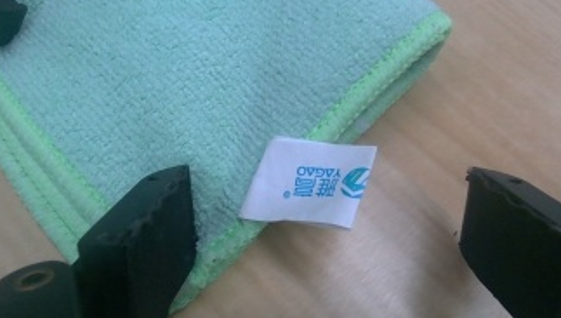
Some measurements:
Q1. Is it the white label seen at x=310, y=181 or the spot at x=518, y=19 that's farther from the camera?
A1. I'd go with the spot at x=518, y=19.

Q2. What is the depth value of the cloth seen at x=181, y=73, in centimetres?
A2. Around 10.1 centimetres.

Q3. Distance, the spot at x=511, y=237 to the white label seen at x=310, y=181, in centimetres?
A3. Estimated: 4.2 centimetres.

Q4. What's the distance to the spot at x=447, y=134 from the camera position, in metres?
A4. The spot at x=447, y=134 sits about 0.120 metres away.

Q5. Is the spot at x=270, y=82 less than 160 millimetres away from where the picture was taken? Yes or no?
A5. Yes

